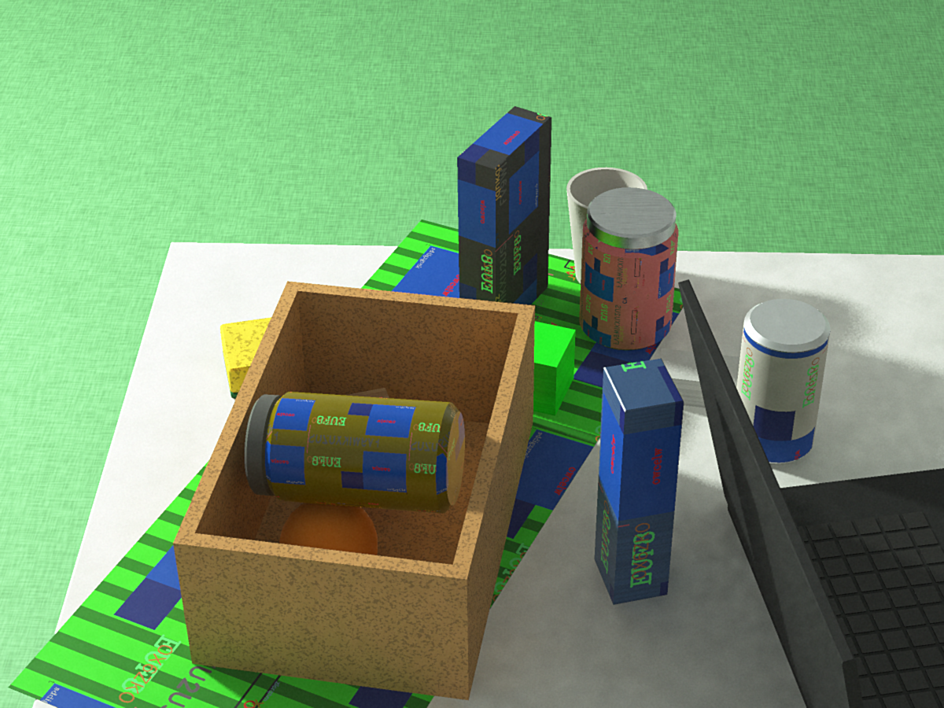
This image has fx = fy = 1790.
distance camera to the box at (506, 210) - 1.49 meters
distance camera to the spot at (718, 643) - 1.28 meters
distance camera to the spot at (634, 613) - 1.30 meters
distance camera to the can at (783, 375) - 1.37 meters
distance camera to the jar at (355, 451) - 1.23 meters
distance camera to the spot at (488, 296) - 1.53 meters
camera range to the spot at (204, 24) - 3.35 meters
